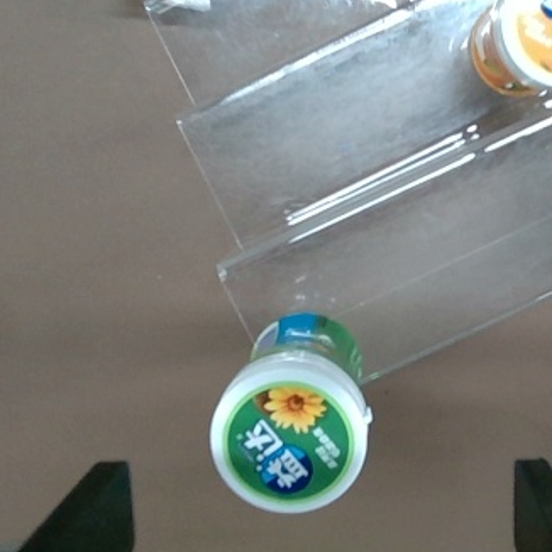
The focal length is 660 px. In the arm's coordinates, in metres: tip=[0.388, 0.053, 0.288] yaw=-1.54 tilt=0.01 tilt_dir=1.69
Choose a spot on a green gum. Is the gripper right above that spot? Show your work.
Green gum: at (288, 429)
Where the gripper would land: (344, 369)
Gap right in the image ≈ -0.019 m
Gap up in the image ≈ -0.018 m
Image right, in the arm's axes = (cos(yaw), sin(yaw)) = (cos(-1.54), sin(-1.54)) = (0.031, -1.000)
Image up, in the arm's axes = (-sin(yaw), cos(yaw)) = (1.000, 0.031)
Move = gap right * image right + gap up * image up = -0.019 * (0.031, -1.000) + (-0.018) * (1.000, 0.031) = (-0.019, 0.018) m
Target = tip + move = (0.388, 0.053) + (-0.019, 0.018) = (0.369, 0.071) m
Length of the move = sqrt((-0.019)^2 + 0.018^2) = 0.026 m
Lined up (within 0.02 m)? 0.026 >= 0.02, so no
